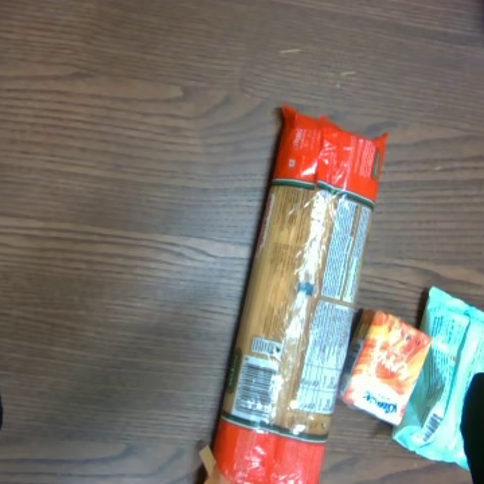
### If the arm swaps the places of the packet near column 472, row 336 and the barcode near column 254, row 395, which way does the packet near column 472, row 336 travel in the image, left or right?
Left.

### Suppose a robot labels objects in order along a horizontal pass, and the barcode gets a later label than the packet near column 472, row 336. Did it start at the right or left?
Right.

